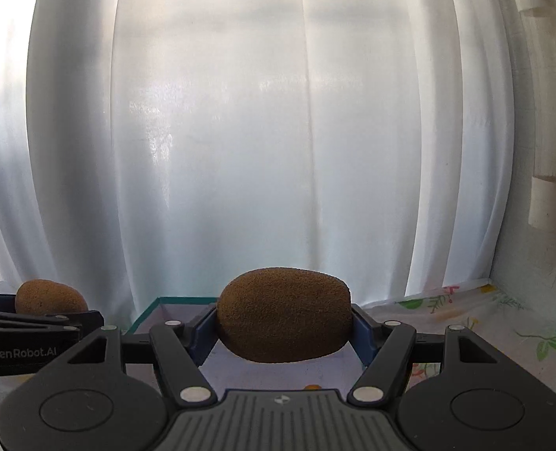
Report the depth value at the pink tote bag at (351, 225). I don't see a pink tote bag.
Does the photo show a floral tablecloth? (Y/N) Y
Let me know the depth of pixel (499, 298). That's 46.6 cm.
